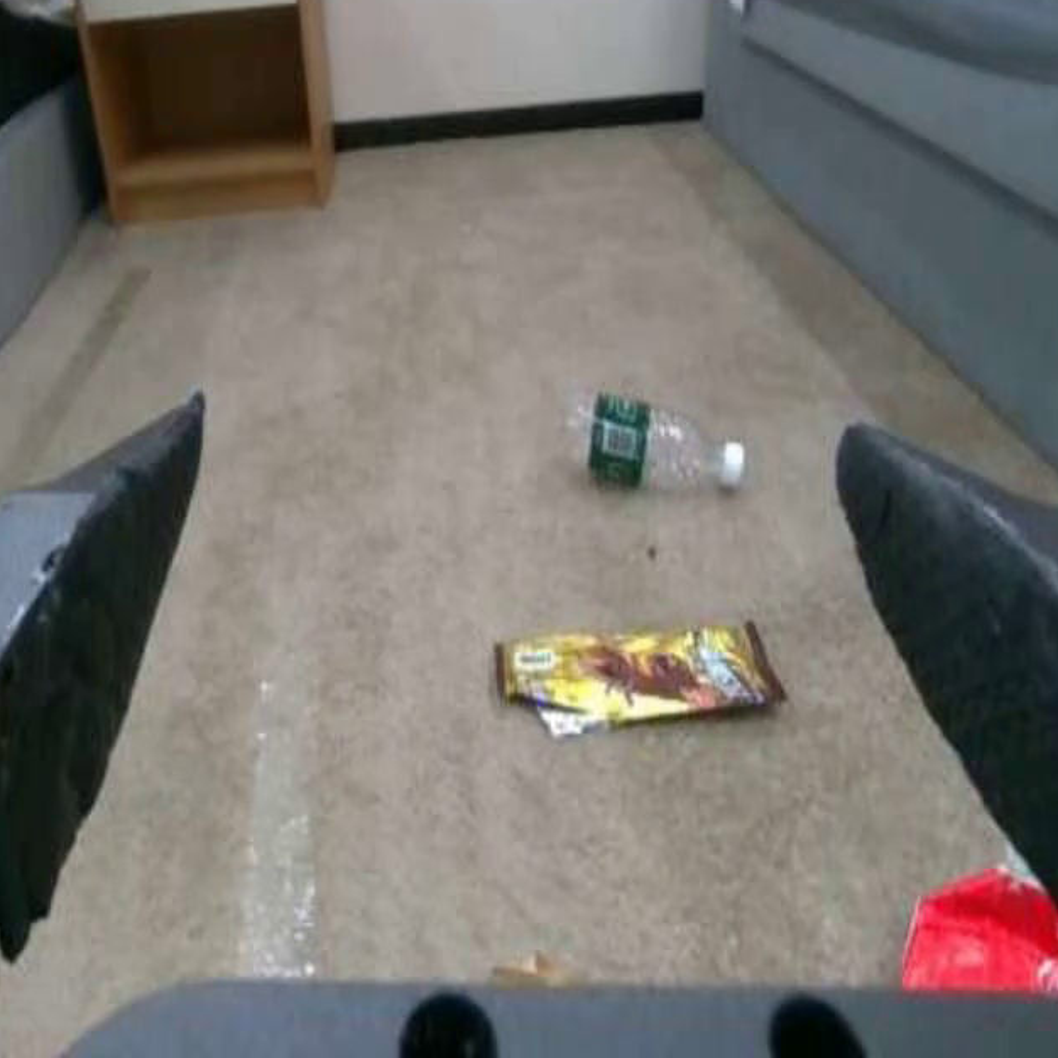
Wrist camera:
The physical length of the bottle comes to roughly 18.4cm.
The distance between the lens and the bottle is 80.2cm.
